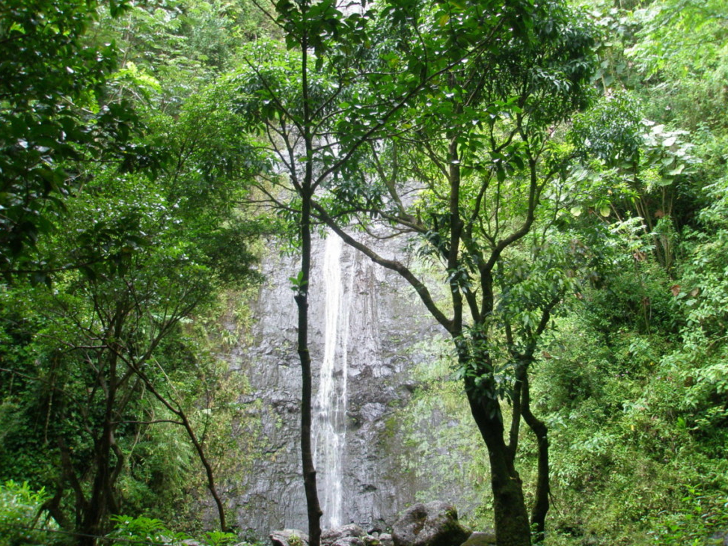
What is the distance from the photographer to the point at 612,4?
11.0 m

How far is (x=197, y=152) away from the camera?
588 cm

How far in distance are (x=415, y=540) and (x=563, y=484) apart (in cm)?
228

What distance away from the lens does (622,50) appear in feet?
33.1

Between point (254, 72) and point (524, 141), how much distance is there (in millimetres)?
2852

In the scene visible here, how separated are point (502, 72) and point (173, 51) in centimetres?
1026

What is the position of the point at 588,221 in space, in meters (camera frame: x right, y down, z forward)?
(2.81, -0.64, 6.54)

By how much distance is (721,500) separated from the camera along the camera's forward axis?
545cm

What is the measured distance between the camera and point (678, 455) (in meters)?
6.49

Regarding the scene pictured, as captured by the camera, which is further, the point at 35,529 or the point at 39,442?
the point at 39,442

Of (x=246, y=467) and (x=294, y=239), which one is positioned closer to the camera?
(x=294, y=239)

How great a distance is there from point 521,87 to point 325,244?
8.91 metres

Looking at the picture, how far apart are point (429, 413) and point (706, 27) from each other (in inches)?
293

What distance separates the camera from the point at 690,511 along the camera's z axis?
5720mm

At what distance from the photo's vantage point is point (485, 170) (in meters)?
4.11

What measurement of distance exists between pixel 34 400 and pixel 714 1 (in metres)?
9.04

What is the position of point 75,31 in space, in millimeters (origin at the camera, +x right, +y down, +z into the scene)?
(-1785, -1496, 3269)

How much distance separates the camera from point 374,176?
721cm

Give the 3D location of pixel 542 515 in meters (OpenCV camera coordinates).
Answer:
(1.95, 2.65, 5.69)

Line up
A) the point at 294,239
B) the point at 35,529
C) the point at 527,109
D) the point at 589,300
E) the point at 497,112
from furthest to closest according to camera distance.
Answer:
the point at 589,300 > the point at 294,239 > the point at 527,109 > the point at 497,112 > the point at 35,529

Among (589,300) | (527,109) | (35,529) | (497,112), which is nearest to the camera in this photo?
(35,529)

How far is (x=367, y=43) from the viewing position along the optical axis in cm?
311

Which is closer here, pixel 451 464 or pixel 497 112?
pixel 497 112
